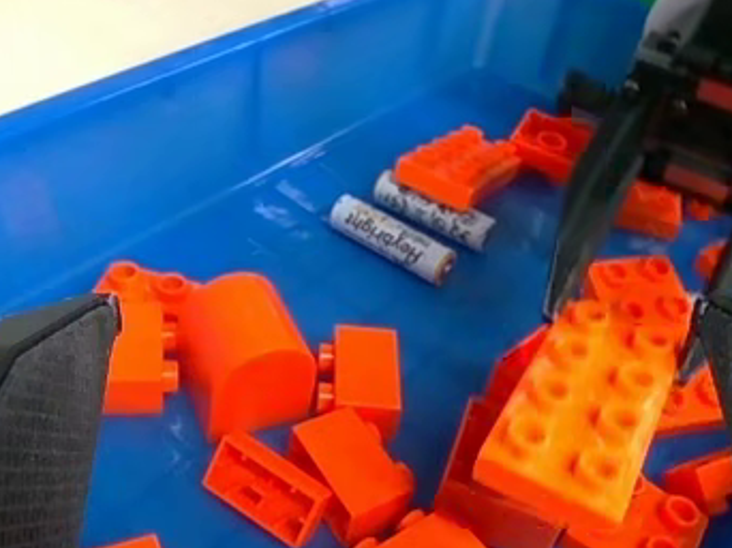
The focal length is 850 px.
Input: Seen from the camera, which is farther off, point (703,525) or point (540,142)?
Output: point (540,142)
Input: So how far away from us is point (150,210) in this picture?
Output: 28.6 cm
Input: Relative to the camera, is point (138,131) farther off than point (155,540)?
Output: yes
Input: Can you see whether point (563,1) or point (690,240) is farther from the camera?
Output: point (563,1)
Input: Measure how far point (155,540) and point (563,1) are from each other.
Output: 30.2 cm
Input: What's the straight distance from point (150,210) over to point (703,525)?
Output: 19.4 cm
